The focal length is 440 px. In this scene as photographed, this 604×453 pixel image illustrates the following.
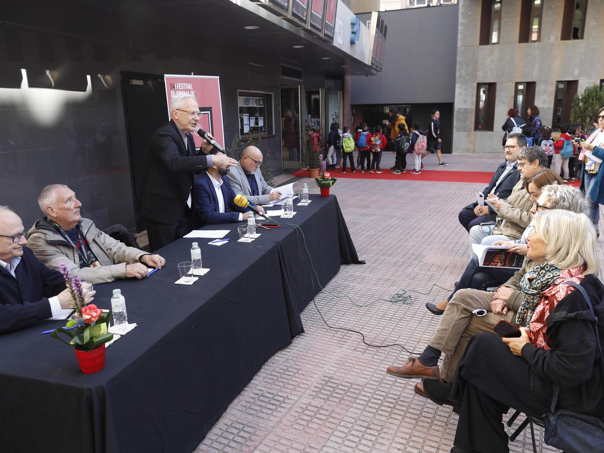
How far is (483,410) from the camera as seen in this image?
2.13m

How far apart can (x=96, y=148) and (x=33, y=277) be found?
3.63 metres

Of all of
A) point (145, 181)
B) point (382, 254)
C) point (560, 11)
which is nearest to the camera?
point (145, 181)

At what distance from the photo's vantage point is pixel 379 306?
4.18 metres

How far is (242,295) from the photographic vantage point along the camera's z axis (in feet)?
9.45

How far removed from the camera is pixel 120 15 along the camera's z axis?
586cm

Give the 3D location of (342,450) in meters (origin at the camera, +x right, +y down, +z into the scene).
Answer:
(0.22, 1.23, 2.42)

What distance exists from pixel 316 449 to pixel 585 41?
58.0 ft

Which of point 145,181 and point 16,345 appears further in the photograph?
point 145,181

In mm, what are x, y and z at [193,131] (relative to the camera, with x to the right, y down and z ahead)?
(-984, -863, 4044)

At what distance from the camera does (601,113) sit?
18.4 ft

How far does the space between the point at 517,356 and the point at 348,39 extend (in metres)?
9.87

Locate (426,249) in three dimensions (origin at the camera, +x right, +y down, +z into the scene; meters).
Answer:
(1.66, 0.30, 5.82)

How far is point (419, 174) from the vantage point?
12621 millimetres

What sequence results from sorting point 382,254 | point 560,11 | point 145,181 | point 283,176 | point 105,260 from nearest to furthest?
1. point 105,260
2. point 145,181
3. point 382,254
4. point 283,176
5. point 560,11

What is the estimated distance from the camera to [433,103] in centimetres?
1780

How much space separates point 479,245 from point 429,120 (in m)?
16.0

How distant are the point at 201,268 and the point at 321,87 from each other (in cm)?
1311

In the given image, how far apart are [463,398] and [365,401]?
2.70 ft

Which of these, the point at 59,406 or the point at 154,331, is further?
the point at 154,331

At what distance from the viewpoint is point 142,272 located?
9.07 feet

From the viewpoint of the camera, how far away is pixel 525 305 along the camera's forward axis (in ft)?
7.78

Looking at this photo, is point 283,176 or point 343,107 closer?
point 283,176
